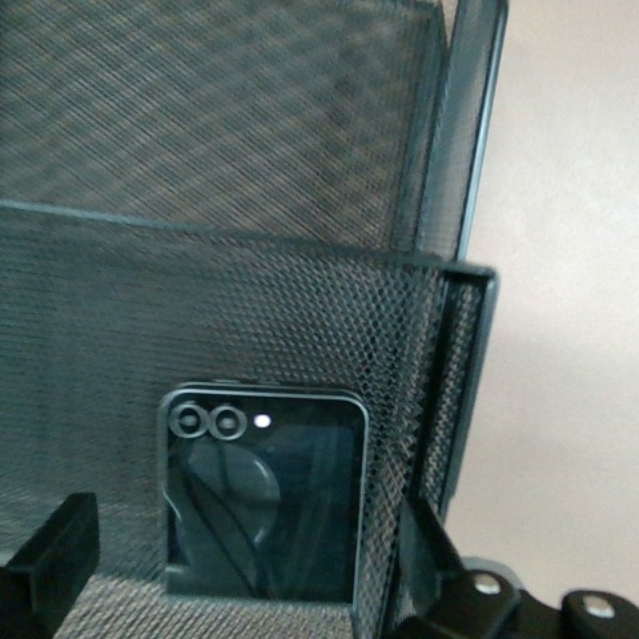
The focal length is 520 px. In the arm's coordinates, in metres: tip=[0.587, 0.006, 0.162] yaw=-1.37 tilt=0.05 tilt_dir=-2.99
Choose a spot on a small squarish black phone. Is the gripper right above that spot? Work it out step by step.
Small squarish black phone: pixel (265, 495)
Where the gripper would land: (258, 475)
Offset right in the picture ≈ 0.003 m
Offset up in the picture ≈ -0.008 m
Picture right, in the arm's axes = (cos(yaw), sin(yaw)) = (cos(-1.37), sin(-1.37)) = (0.199, -0.980)
Picture up, in the arm's axes = (-sin(yaw), cos(yaw)) = (0.980, 0.199)
Move = offset right × picture right + offset up × picture up = 0.003 × (0.199, -0.980) + (-0.008) × (0.980, 0.199) = (-0.007, -0.005) m
Target = tip + move = (0.587, 0.006) + (-0.007, -0.005) = (0.580, 0.001) m
Distance to move = √((-0.007)² + (-0.005)²) = 0.009 m
Lined up (within 0.02 m)? 0.009 < 0.02, so yes
